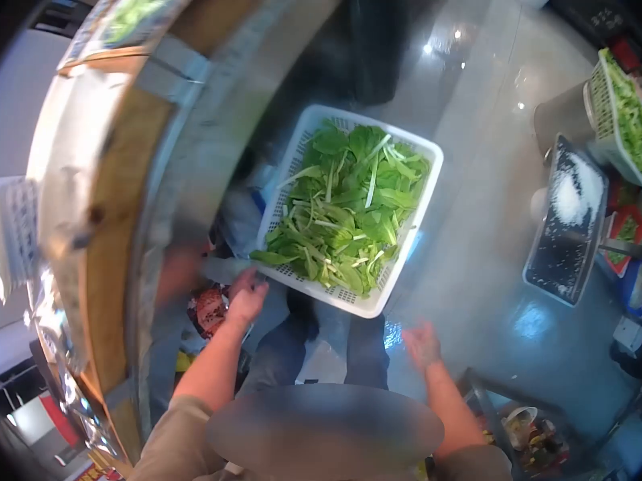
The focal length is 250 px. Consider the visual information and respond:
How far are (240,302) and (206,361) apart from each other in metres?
0.137

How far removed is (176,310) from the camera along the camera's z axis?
1.361 ft

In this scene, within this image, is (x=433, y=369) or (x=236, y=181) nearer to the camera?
(x=433, y=369)

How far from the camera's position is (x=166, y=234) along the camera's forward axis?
0.295 m

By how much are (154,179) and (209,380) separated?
0.301 m

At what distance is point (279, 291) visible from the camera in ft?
4.224

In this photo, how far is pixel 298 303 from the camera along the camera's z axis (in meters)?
1.038

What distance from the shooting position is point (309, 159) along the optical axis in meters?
0.687

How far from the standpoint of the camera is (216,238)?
869mm

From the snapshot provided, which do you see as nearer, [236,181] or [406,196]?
[406,196]

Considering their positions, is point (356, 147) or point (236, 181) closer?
point (356, 147)

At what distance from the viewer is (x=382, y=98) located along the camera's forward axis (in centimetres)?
81.4

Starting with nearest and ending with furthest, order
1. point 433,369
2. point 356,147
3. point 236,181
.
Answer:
point 433,369 → point 356,147 → point 236,181

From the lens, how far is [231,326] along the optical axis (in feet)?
1.325

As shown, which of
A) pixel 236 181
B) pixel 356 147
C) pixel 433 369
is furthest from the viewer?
pixel 236 181

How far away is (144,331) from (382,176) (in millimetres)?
648

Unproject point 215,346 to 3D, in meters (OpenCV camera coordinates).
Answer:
(-0.179, 0.176, 0.362)

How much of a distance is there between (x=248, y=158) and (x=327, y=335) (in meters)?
0.835

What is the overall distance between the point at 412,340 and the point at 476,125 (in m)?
0.948

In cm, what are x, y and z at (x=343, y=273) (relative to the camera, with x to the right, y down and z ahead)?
(6.7, 9.7, 72.7)

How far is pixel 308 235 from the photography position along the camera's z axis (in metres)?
0.698

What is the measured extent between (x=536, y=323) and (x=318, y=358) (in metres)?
1.169

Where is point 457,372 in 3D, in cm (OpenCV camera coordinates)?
(72.2, 69.8, 103.7)
